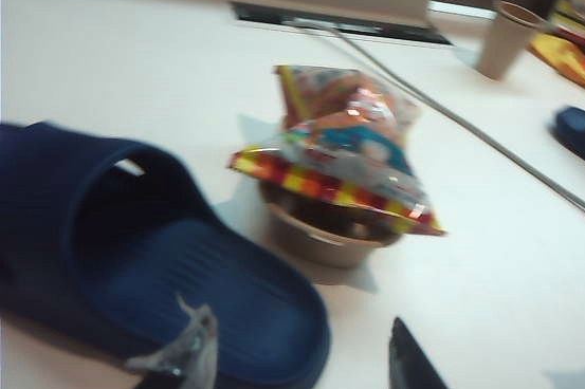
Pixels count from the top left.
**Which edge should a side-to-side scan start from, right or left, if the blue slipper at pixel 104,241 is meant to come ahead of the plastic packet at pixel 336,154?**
left

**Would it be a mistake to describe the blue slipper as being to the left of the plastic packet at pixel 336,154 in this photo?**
no

